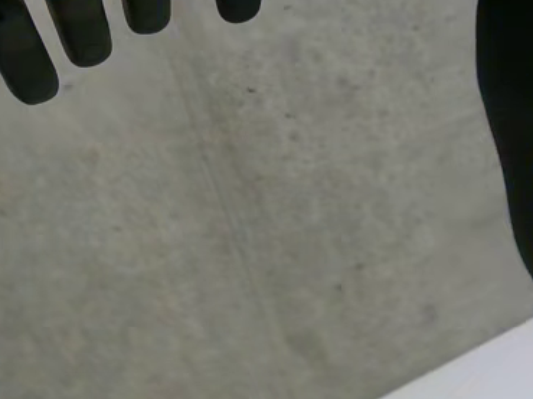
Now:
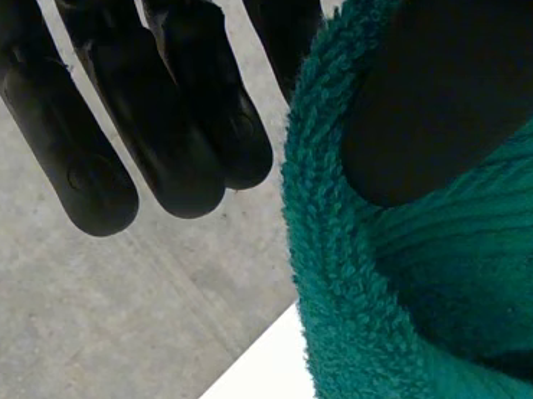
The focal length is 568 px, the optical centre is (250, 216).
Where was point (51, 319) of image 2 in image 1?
[145, 332]
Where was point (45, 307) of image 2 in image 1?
[144, 319]
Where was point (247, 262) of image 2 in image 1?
[346, 341]
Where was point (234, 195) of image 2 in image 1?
[354, 270]
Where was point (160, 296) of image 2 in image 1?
[253, 346]
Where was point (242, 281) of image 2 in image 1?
[335, 359]
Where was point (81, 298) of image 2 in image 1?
[179, 323]
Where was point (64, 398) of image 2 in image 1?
out of view
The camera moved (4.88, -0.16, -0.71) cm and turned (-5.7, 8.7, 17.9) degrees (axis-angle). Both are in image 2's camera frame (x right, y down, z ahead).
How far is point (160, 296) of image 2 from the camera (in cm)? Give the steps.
In image 1: (253, 346)
Lens distortion: small
Corrected for the turn = (253, 346) rotated by (5.7, -8.7, -17.9) degrees = (199, 295)
Shift in x = 199 − 160 = 39 px
Pixels from centre = 199 − 250 = -51 px
Depth = (focal length × move right − pixels from centre × move ahead) ÷ shift = (568 × 4.88 − (-51) × (-0.71)) ÷ 39 = (2771.84 − 36.21) ÷ 39 = 2735.63 ÷ 39 = 70.1 cm
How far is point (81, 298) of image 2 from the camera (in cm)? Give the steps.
In image 1: (179, 323)
Lens distortion: small
Corrected for the turn = (179, 323) rotated by (5.7, -8.7, -17.9) degrees = (121, 298)
Shift in x = 121 − 81 = 40 px
Pixels from centre = 121 − 250 = -129 px
Depth = (focal length × move right − pixels from centre × move ahead) ÷ shift = (568 × 4.88 − (-129) × (-0.71)) ÷ 40 = (2771.84 − 91.59) ÷ 40 = 2680.25 ÷ 40 = 67.0 cm
